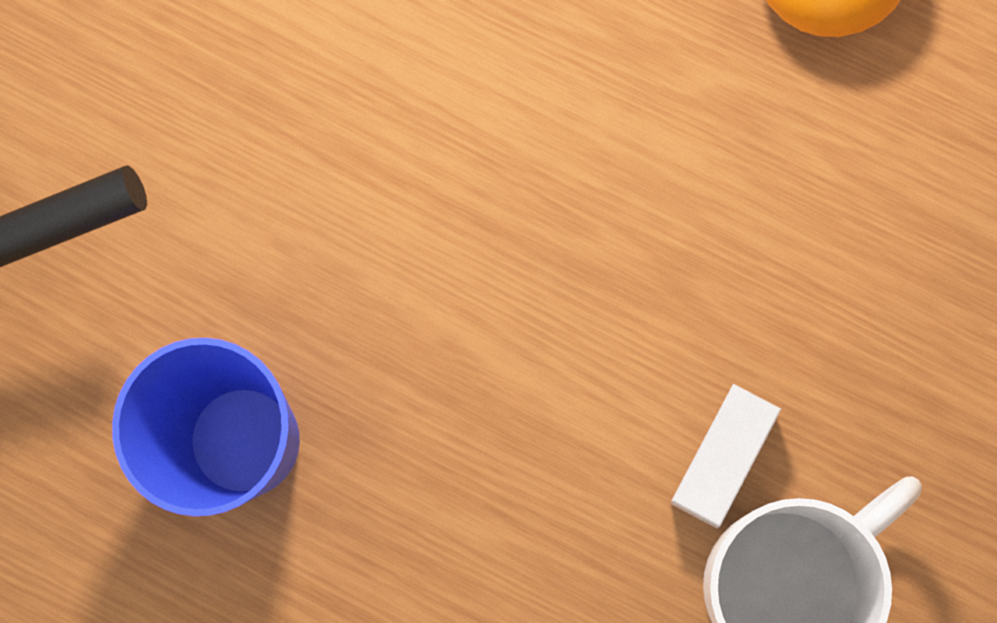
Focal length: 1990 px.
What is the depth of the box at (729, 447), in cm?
92.9
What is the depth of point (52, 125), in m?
1.018
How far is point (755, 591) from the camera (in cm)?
95.7
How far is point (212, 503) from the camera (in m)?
0.914
